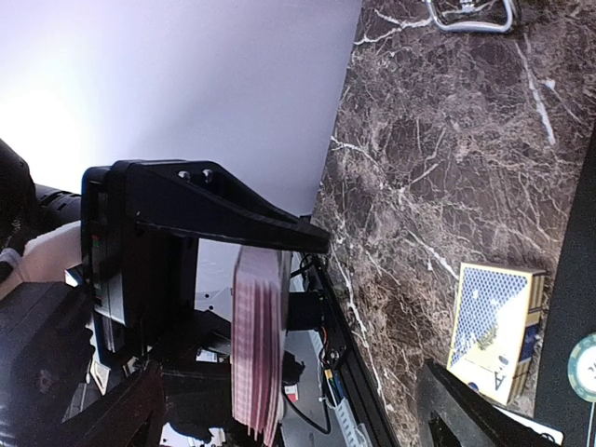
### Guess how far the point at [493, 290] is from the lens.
180 mm.

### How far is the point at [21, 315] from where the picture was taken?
63 mm.

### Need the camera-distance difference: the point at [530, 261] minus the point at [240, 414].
70 mm.

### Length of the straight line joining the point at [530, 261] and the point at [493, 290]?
33 mm.

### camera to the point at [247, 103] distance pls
500 mm.

